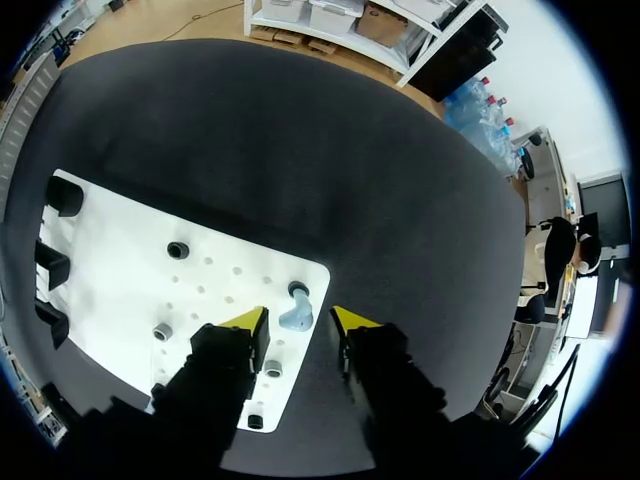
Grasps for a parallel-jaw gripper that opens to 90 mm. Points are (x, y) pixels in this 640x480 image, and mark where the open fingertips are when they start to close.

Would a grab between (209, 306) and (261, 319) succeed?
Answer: No

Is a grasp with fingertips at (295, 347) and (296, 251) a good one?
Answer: Yes

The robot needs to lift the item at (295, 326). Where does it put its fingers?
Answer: [[259, 295], [321, 303]]

